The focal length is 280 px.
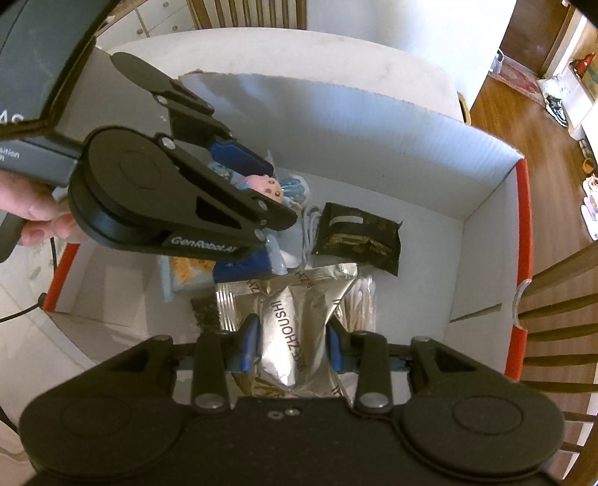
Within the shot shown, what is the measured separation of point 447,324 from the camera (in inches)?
8.30

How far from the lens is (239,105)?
20.1cm

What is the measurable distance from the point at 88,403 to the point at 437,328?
0.236 m

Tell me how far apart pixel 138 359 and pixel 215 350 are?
2.6cm

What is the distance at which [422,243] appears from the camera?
0.234 meters

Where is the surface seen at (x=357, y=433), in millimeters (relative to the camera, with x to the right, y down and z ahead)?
(11, 36, 47)

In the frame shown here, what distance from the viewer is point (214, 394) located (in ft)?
0.193

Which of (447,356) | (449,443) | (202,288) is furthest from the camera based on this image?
(202,288)

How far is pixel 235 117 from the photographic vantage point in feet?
0.706

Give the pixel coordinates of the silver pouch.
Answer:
(292, 329)

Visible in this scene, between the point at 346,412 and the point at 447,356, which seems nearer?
the point at 346,412

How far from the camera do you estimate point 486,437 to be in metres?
0.038

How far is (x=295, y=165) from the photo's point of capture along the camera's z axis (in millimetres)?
254

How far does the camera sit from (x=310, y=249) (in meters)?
0.220

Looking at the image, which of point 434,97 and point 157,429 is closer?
point 157,429

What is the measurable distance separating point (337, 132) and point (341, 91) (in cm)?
4.1

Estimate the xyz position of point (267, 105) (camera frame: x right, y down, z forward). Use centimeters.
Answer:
(-2.6, -12.0, 19.7)

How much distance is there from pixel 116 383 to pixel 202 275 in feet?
0.488
